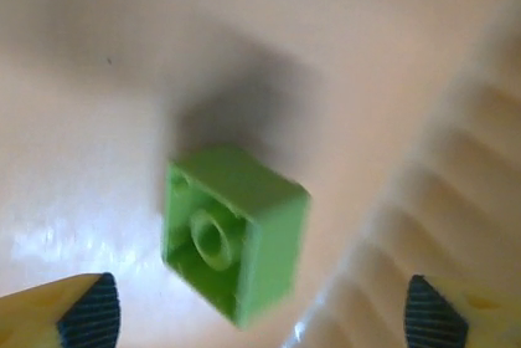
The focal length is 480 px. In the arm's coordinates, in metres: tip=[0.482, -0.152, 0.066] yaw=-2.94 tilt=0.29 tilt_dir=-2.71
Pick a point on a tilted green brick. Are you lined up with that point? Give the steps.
Tilted green brick: at (235, 233)
Spot straight below the gripper: (243, 251)
Offset right in the image ~ 0.001 m
Offset up in the image ~ -0.001 m
Image right, in the arm's axes = (cos(yaw), sin(yaw)) = (cos(-2.94), sin(-2.94)) = (-0.980, -0.200)
Image up, in the arm's axes = (-sin(yaw), cos(yaw)) = (0.200, -0.980)
Move = offset right * image right + offset up * image up = 0.001 * (-0.980, -0.200) + (-0.001) * (0.200, -0.980) = (-0.001, 0.001) m
Goal = tip + move = (0.482, -0.152) + (-0.001, 0.001) = (0.481, -0.151) m
Length of the move = sqrt((-0.001)**2 + 0.001**2) = 0.001 m
Lined up (within 0.02 m)? 0.001 < 0.02, so yes
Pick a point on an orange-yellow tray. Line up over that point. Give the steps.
Orange-yellow tray: at (478, 73)
Spot straight below the gripper: (243, 251)
Offset right in the image ~ 0.073 m
Offset up in the image ~ 0.028 m
Image right, in the arm's axes = (cos(yaw), sin(yaw)) = (cos(-2.94), sin(-2.94)) = (-0.980, -0.200)
Image up, in the arm's axes = (-sin(yaw), cos(yaw)) = (0.200, -0.980)
Move = offset right * image right + offset up * image up = 0.073 * (-0.980, -0.200) + 0.028 * (0.200, -0.980) = (-0.066, -0.042) m
Goal = tip + move = (0.482, -0.152) + (-0.066, -0.042) = (0.416, -0.194) m
Length of the move = sqrt((-0.066)**2 + (-0.042)**2) = 0.078 m
Already lined up (within 0.02 m)? 0.078 >= 0.02, so no
